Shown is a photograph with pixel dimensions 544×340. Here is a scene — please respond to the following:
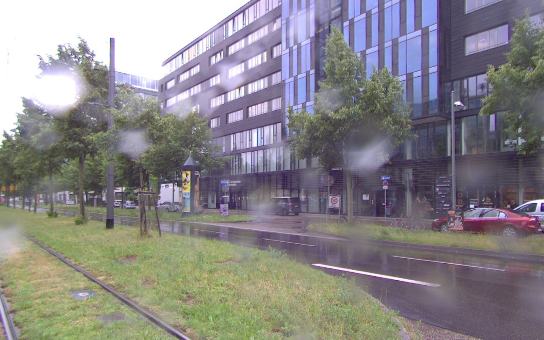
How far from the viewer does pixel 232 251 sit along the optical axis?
8.82m

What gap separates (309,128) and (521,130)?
29.7ft

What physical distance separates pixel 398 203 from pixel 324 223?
15.3m

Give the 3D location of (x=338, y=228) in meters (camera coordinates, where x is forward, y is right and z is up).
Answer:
(17.01, 3.19, -2.68)

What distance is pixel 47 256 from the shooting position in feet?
29.9

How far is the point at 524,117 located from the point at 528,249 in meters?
5.04

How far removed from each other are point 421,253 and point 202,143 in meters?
25.0

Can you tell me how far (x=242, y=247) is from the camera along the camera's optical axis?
31.7 ft

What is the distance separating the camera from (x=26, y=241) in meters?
12.1

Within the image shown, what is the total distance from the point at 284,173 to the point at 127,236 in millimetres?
31573

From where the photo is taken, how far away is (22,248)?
10.5m

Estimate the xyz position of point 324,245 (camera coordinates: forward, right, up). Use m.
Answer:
(19.65, 2.88, -4.02)

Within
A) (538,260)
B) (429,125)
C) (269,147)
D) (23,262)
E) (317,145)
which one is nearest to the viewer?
(23,262)

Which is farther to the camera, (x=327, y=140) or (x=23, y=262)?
(x=327, y=140)

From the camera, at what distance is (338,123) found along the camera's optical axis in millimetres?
18544

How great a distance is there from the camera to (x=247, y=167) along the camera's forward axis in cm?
5048

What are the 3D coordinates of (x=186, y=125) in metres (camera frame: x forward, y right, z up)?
(34.15, -8.20, 4.04)

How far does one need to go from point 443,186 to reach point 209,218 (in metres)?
18.8

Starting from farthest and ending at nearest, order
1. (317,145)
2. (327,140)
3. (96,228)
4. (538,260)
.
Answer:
(317,145) → (327,140) → (96,228) → (538,260)

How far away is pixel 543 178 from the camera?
30.4m

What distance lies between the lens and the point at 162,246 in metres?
10.3

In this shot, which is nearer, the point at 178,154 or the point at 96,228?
the point at 96,228

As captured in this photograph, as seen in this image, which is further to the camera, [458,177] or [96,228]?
[458,177]
